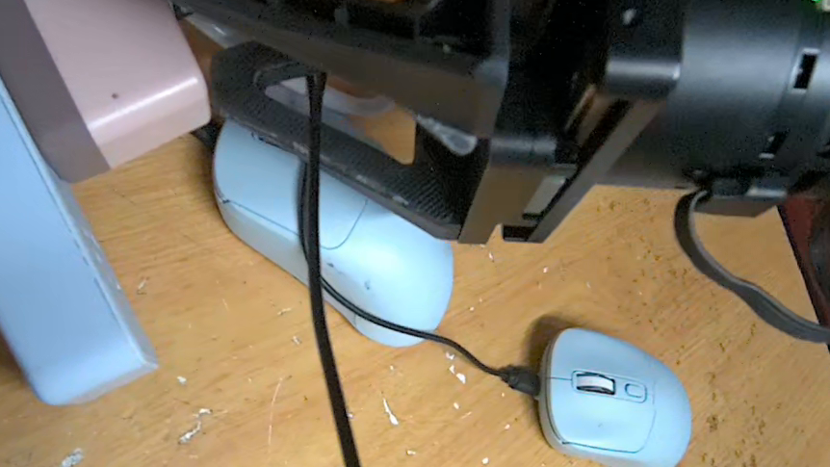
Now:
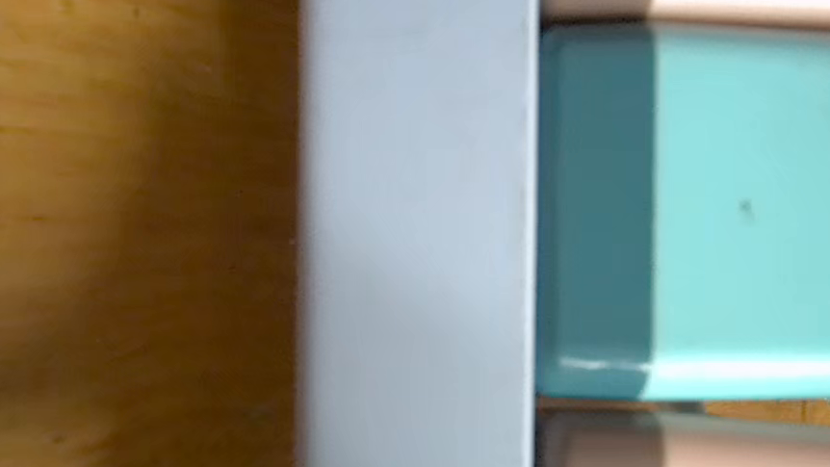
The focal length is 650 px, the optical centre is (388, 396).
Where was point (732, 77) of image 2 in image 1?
out of view
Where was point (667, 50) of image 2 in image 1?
out of view
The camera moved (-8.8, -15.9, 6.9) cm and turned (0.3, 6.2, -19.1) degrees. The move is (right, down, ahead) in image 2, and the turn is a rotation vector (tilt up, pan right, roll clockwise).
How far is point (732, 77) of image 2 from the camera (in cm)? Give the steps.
Same point in image 1: out of view, so can't triangulate
Depth ≈ 6.9 cm
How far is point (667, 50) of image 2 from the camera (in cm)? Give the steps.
Same point in image 1: out of view, so can't triangulate
Depth ≈ 6.9 cm
